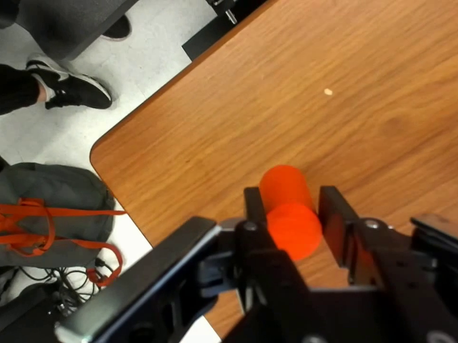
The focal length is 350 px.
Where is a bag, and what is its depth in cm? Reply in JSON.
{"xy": [46, 223], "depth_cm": 98.2}
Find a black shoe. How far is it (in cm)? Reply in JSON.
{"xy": [79, 91], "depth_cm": 97.6}
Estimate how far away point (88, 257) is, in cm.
112.2
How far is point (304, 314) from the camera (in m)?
0.076
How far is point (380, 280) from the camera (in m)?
0.092
